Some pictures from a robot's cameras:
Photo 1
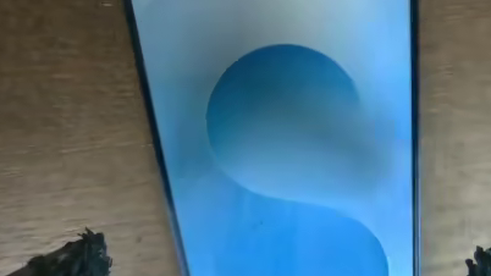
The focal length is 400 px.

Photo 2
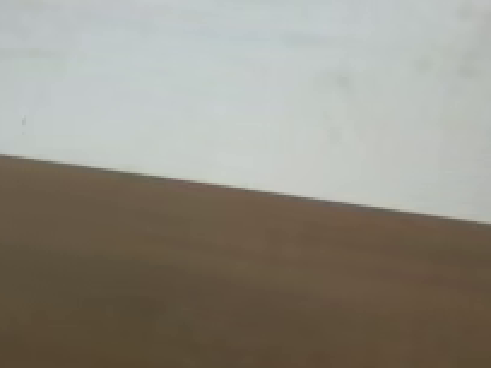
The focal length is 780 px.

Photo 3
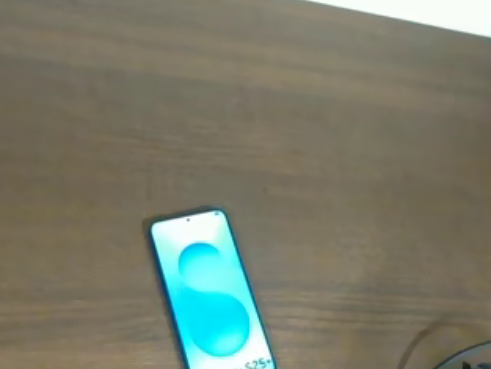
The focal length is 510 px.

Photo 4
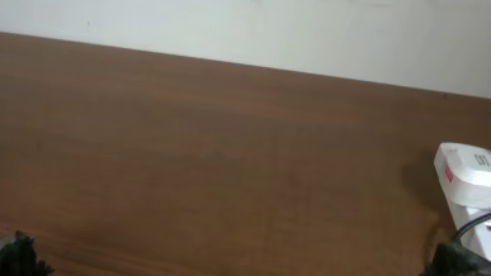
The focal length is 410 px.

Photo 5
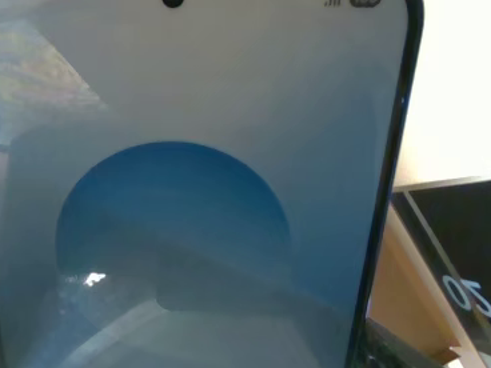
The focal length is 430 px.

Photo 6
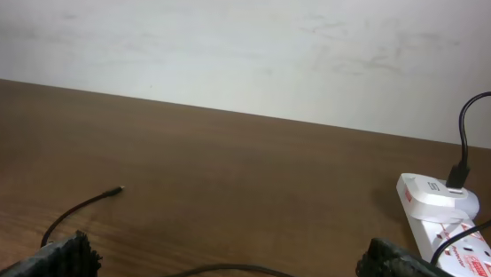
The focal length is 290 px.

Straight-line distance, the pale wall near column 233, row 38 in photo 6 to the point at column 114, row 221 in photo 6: 41 centimetres.
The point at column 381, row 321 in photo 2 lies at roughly 47 centimetres from the camera.
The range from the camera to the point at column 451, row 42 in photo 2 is 57 centimetres.
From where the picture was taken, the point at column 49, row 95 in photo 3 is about 49 centimetres away.
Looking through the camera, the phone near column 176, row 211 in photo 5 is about 8 centimetres away.
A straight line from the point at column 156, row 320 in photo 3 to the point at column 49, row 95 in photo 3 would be 24 centimetres long.
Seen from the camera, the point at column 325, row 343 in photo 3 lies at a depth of 47 centimetres.
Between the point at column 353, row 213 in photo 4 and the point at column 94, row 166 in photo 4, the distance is 24 centimetres.
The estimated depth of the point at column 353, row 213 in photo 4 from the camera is 37 centimetres.
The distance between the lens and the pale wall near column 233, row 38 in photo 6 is 57 centimetres.
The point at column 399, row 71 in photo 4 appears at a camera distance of 60 centimetres.
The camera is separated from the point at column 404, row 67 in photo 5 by 7 centimetres.
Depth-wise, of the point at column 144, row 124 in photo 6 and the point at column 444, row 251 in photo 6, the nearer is the point at column 444, row 251 in photo 6.
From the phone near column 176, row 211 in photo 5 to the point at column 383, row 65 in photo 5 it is 4 centimetres.
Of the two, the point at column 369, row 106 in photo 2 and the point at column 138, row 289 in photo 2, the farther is the point at column 369, row 106 in photo 2.
